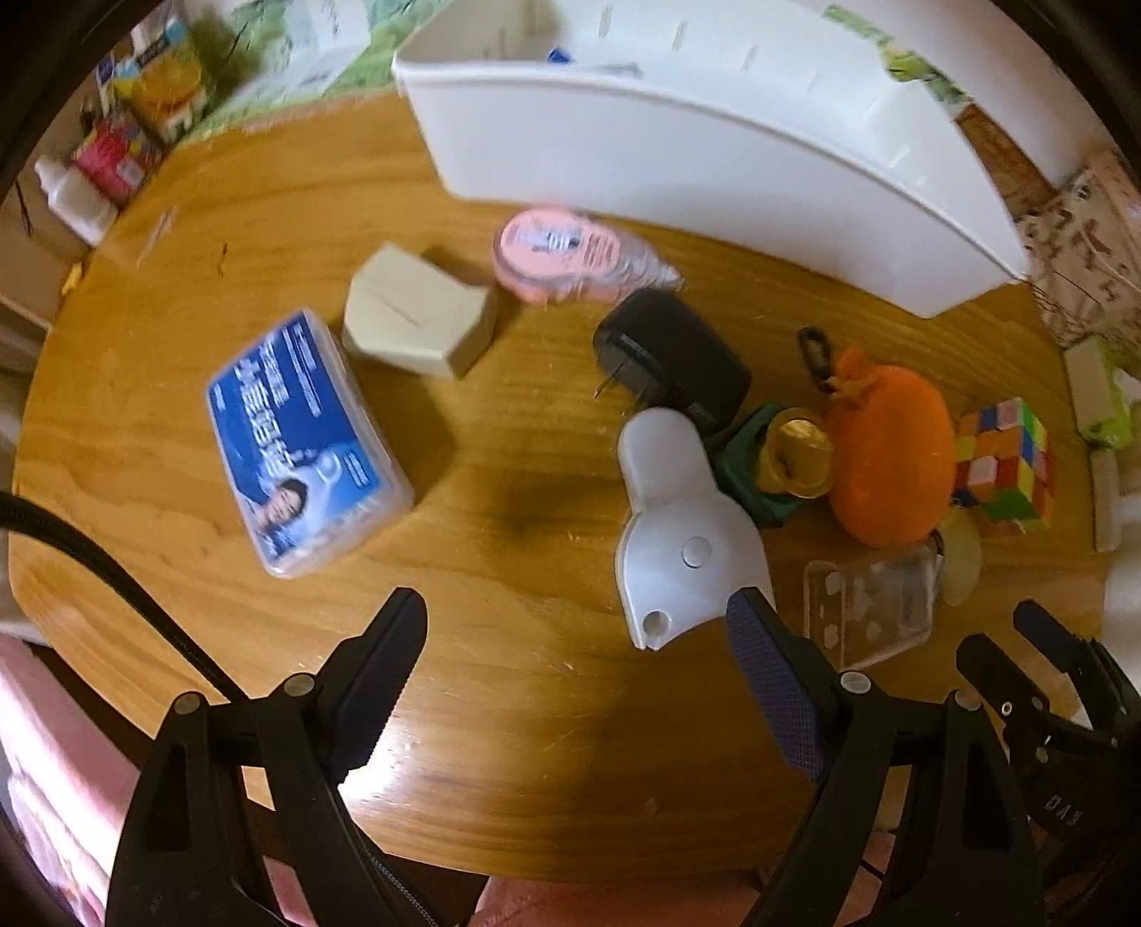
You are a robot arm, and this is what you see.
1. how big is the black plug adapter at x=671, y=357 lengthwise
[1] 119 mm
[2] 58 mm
[2] 58 mm
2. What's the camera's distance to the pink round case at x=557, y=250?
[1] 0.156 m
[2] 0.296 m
[1] 0.156 m
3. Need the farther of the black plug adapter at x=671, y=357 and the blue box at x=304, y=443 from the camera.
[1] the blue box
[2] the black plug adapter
[2] the black plug adapter
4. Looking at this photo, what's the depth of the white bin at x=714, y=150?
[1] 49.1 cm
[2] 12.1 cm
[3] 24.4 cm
[2] 12.1 cm
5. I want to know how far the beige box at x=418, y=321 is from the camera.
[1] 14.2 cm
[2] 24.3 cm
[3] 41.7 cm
[1] 14.2 cm
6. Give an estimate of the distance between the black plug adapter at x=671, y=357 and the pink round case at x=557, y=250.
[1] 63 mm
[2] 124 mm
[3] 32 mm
[1] 63 mm
